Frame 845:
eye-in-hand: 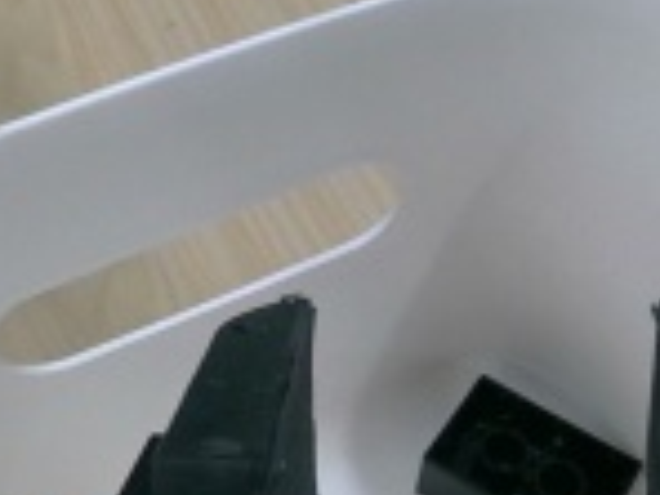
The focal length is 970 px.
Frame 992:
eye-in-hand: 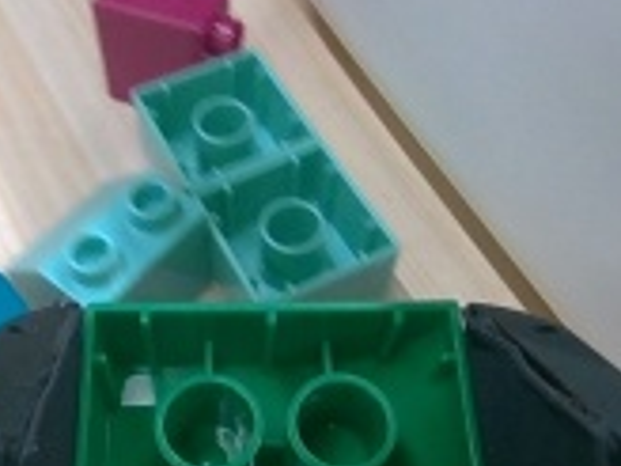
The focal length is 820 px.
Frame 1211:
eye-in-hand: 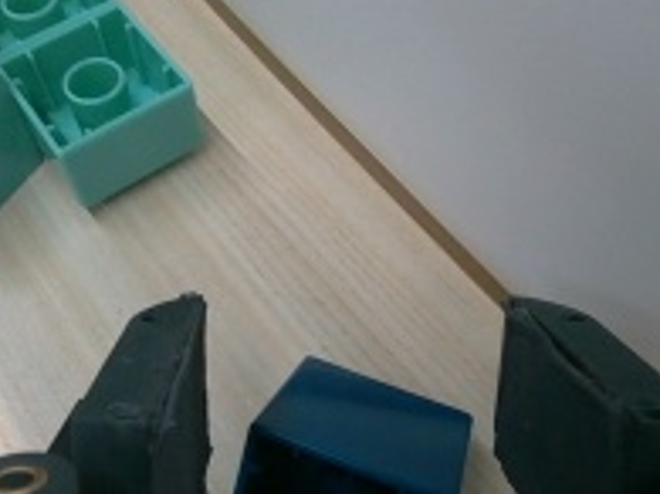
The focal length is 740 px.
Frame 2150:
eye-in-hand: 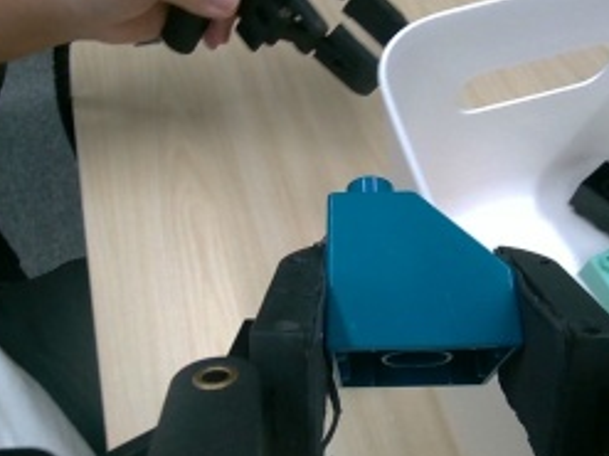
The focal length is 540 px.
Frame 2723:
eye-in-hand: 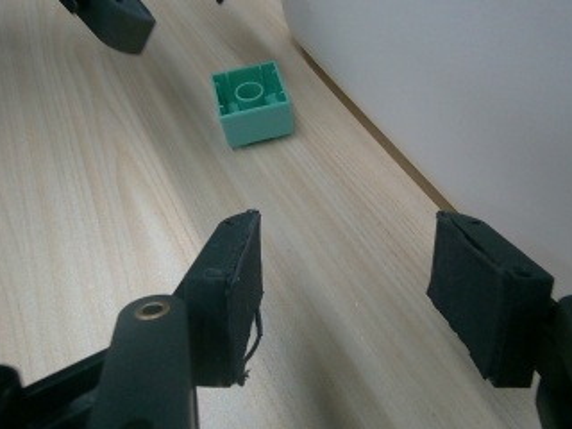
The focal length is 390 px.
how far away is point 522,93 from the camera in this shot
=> I'd say 93 mm.
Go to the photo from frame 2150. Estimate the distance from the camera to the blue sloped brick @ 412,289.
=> It's roughly 93 mm from the lens.
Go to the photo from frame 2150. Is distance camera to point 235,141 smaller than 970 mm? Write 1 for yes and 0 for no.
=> 1
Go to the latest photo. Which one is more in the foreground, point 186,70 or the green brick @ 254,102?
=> The green brick @ 254,102, I think.
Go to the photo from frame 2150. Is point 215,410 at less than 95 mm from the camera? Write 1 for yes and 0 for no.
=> 1
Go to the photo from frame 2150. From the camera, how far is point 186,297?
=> Estimated at 330 mm.
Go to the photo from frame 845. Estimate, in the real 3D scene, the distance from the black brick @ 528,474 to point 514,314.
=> Approximately 40 mm.
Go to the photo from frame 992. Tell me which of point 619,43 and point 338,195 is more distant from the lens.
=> The farther one is point 338,195.
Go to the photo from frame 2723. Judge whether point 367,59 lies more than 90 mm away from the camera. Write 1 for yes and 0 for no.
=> 1
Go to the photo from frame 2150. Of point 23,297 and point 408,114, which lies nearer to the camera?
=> Closer: point 408,114
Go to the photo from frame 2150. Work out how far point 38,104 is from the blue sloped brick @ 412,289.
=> Straight line: 1439 mm.
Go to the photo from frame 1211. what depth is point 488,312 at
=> Around 151 mm.
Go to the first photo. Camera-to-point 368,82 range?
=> The depth is 167 mm.
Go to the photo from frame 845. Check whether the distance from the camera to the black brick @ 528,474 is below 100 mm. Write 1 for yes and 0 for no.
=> 0
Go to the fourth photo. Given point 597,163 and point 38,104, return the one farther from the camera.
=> Point 38,104 sits farther back.
